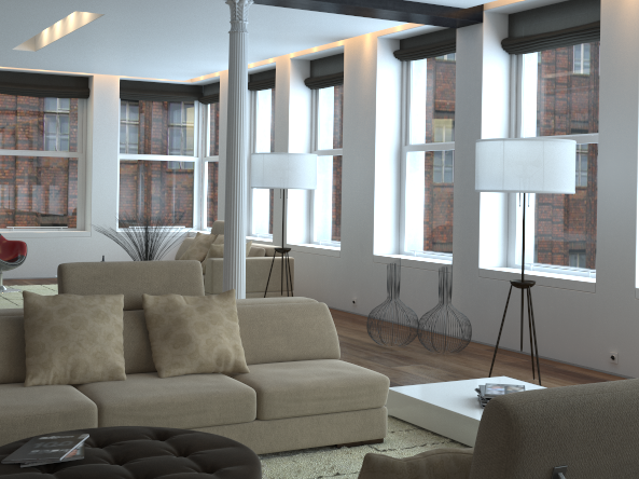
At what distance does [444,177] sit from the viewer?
9.66m

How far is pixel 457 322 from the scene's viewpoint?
27.4 feet

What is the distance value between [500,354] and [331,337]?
298cm

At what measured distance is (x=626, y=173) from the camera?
23.3 ft

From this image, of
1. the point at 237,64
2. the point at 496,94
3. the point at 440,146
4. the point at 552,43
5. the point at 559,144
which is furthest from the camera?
the point at 440,146

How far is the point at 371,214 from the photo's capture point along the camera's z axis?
10.3m

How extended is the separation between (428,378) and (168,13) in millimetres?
4309

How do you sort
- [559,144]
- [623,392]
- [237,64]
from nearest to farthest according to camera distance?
[623,392] → [559,144] → [237,64]

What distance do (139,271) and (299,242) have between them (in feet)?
22.9

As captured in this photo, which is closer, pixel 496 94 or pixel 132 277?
pixel 132 277

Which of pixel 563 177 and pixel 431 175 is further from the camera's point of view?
pixel 431 175

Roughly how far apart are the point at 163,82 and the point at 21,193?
9.07 feet

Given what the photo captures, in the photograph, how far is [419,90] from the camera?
10079mm

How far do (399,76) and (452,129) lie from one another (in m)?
1.06

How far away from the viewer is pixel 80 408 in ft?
14.1

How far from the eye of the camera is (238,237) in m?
7.63

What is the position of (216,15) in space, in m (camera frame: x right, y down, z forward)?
(-0.99, -2.13, 9.02)

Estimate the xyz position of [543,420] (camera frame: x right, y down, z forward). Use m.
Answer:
(0.44, 0.35, 1.91)

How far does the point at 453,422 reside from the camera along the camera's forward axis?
5.14 m

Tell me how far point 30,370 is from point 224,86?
376 inches

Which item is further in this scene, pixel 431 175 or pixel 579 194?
pixel 431 175

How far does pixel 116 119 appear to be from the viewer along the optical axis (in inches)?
563

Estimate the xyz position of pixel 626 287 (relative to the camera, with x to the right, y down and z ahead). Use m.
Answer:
(2.28, 0.35, 7.14)
